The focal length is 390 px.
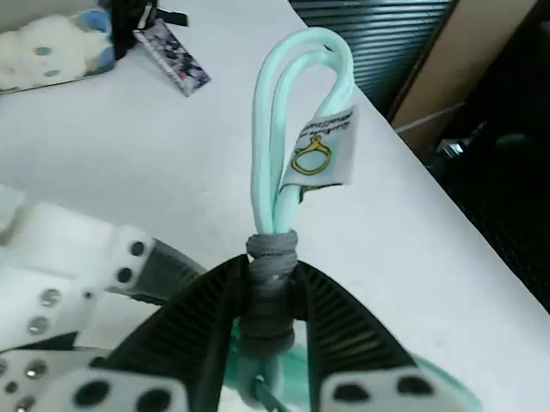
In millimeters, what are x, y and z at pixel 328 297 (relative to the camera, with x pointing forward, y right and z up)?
(113, 13, -27)

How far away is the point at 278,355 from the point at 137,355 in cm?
5.7

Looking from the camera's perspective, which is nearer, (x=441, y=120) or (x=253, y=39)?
(x=253, y=39)

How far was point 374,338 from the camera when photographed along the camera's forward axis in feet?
0.312

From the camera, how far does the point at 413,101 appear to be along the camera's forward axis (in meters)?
1.178

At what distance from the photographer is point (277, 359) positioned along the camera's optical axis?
0.133 metres

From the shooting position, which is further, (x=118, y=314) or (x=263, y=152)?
(x=118, y=314)

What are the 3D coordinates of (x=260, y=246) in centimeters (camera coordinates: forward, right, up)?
(12.7, -0.7, -1.3)

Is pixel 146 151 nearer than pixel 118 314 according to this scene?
No

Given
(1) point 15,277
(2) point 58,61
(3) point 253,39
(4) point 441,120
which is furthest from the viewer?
(4) point 441,120

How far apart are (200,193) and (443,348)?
0.993 ft

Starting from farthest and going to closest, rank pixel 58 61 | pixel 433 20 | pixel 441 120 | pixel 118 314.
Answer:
1. pixel 441 120
2. pixel 433 20
3. pixel 58 61
4. pixel 118 314

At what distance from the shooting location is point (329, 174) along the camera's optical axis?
120 millimetres

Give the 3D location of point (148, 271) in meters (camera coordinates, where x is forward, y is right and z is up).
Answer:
(0.154, -0.054, -0.026)

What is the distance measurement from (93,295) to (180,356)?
0.221 ft

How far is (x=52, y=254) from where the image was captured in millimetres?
127

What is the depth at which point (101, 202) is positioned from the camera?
384mm

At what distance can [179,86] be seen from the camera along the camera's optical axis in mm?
489

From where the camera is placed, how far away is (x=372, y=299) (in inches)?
16.11

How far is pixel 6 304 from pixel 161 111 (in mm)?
380

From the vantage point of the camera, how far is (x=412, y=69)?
107.9cm

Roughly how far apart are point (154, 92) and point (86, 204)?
0.173m

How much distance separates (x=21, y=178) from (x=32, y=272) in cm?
31.0
